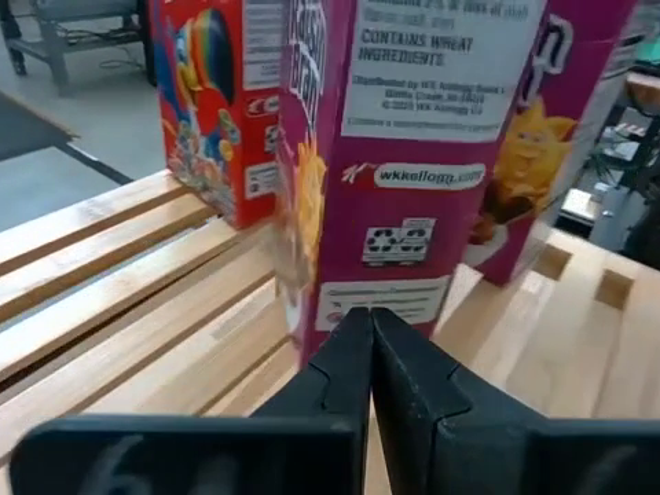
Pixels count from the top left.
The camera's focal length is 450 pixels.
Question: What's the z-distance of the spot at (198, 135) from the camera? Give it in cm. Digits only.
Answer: 19.2

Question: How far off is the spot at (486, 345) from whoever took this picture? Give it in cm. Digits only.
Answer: 16.0

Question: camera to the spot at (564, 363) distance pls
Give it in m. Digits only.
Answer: 0.156

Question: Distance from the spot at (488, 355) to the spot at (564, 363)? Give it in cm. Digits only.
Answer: 2.7

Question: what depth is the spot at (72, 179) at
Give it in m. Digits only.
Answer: 2.040

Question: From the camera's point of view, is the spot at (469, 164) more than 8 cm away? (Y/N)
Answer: Y

